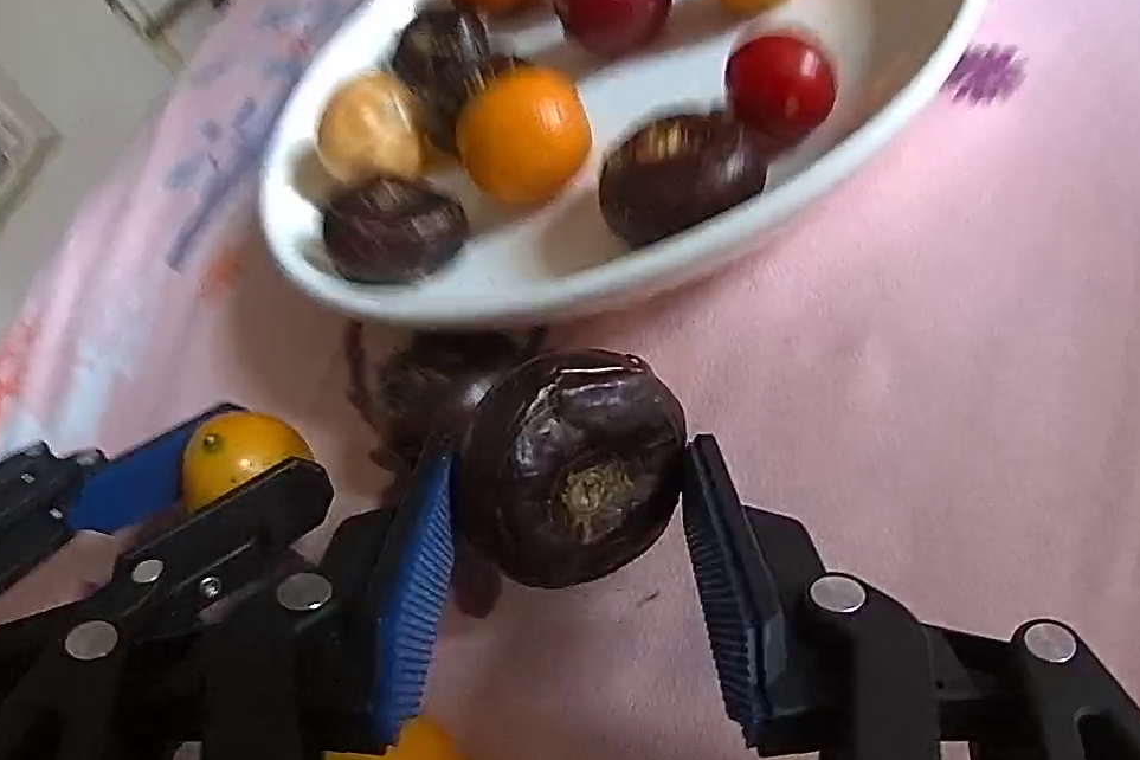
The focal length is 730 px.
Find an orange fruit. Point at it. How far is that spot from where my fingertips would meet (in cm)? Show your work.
Where the fingertips would meet: at (580, 473), depth ≈ 12.9 cm
Orange fruit: at (526, 124), depth ≈ 18.9 cm
Ahead = object depth − fingertip depth = 18.9 − 12.9 = 6.0 cm
Right of the fingertips ≈ -1.4 cm
Down from the fingertips ≈ -7.5 cm
Total distance = √(ahead² + right² + down²) = √(6.0² + (-1.4)² + (-7.5)²) = 9.7 cm
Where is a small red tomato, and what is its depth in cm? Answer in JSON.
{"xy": [783, 82], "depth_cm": 16.4}
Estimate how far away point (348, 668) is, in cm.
6.5
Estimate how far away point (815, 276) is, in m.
0.16
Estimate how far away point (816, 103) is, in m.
0.16
